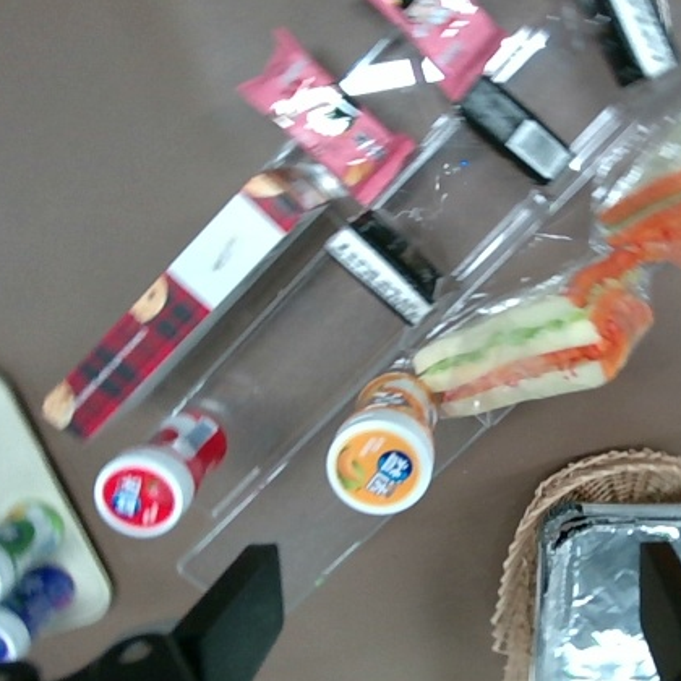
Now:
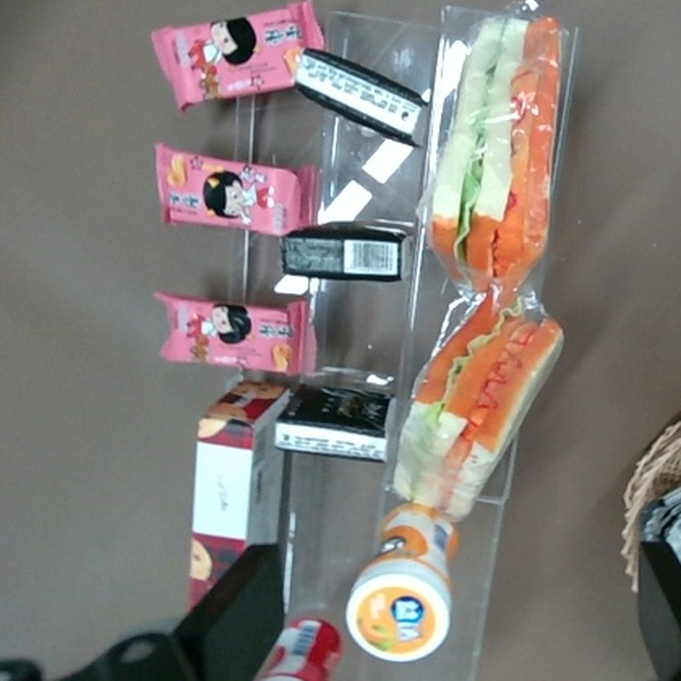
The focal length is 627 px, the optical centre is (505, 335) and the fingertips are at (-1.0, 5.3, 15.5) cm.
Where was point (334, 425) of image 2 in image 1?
[393, 266]
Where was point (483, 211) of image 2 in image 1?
out of view
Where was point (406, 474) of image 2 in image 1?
[453, 349]
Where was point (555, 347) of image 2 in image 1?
[647, 328]
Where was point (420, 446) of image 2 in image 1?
[521, 334]
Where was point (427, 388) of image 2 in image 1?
[577, 292]
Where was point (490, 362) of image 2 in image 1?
[611, 305]
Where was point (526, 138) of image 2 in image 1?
out of view
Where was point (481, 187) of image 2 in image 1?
out of view
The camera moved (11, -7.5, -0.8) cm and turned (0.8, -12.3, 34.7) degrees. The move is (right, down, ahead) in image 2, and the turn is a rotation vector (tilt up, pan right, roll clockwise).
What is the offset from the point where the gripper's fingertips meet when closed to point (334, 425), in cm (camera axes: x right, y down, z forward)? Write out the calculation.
Match in image 1: (393, 266)
Lens distortion: small
With the camera's turn undone = (393, 266) rotated by (-0.8, 12.3, -34.7) degrees = (505, 311)
Parallax in x = 505 - 334 = 171 px
Pixels from centre = 505 - 505 = 0 px
Depth = (focal length * move right - pixels from centre * move ahead) / parallax = (627 * 11 - 0 * (-0.8)) / 171 = (6897 - 0) / 171 = 6897 / 171 = 40.3 cm
Right of the camera = (x - centre x) * depth / focal length = (334 - 505) * 40.3 / 627 = -11.0 cm
Down from the camera = (y - centre y) * depth / focal length = (425 - 335) * 40.3 / 627 = 5.8 cm
From the fingertips = (right, down, depth) - fingertips = (-11.0, 5.8, 40.3) - (-1.0, 5.3, 15.5) = (-10.0, 0.5, 24.8) cm
Would the fingertips close on that exact spot? no
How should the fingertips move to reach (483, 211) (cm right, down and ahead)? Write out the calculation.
Match in image 1: out of view, so can't triangulate
Depth ~ 25.8 cm
Right of the camera = (x - centre x) * depth / focal length = (483 - 505) * 25.8 / 627 = -0.9 cm
Down from the camera = (y - centre y) * depth / focal length = (211 - 335) * 25.8 / 627 = -5.1 cm
From the fingertips = (right, down, depth) - fingertips = (-0.9, -5.1, 25.8) - (-1.0, 5.3, 15.5) = (0.1, -10.4, 10.3) cm
Would the fingertips close on that exact spot? no
